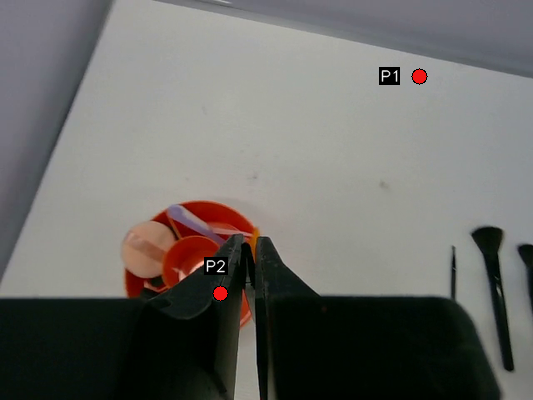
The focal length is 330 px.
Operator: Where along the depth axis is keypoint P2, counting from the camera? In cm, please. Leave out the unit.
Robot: 8.8
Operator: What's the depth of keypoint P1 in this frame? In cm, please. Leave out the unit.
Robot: 54.7
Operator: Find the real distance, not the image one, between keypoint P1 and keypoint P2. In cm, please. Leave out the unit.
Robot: 58.8
